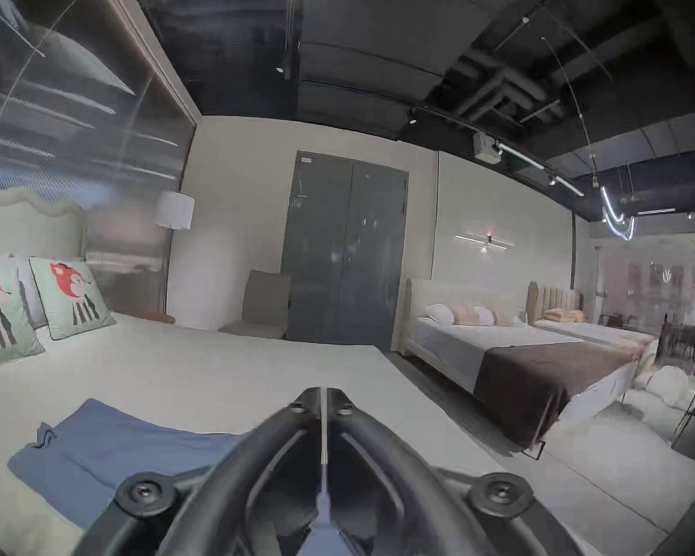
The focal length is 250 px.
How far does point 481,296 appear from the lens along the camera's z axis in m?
3.114

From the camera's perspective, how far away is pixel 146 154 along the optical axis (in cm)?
168.6

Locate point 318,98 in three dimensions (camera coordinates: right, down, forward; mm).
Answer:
(-296, -1993, 2357)

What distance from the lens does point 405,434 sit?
57.5 centimetres

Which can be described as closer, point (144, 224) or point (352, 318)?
point (144, 224)

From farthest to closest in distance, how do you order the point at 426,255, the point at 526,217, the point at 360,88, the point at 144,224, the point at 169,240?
the point at 526,217
the point at 426,255
the point at 169,240
the point at 360,88
the point at 144,224

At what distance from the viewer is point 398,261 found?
3131 mm

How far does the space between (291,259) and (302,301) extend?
0.491m

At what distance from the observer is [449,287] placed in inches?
120.13

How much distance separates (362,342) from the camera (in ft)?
10.103

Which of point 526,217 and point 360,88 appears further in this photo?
point 526,217

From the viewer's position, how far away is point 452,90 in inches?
110.48

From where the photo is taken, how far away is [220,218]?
262.4 centimetres

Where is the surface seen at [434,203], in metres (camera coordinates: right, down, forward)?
(1.182, -0.997, 3.218)

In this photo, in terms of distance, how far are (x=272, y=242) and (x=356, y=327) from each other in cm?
142.4

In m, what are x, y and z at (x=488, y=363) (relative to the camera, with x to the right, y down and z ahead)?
(1.004, 0.595, 1.568)

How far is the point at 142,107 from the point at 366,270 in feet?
9.667

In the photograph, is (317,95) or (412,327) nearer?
(317,95)

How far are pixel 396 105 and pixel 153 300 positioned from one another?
337.1 centimetres

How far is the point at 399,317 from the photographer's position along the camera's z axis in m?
3.145

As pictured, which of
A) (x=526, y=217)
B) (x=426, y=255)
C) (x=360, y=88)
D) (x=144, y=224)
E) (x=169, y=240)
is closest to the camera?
(x=144, y=224)

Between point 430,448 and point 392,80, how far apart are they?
271.0 centimetres

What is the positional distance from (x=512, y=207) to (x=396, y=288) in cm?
249.2
